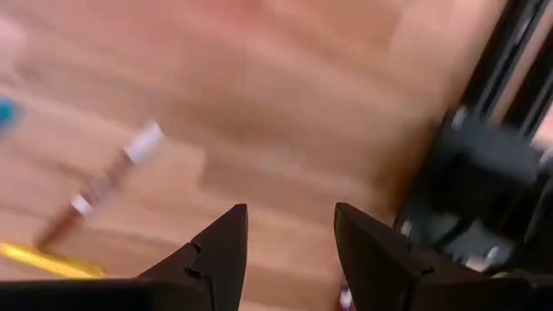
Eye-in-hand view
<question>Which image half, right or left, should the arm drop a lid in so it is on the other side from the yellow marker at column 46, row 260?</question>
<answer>right</answer>
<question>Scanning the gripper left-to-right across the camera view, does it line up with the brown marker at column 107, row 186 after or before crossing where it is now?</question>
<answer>before</answer>
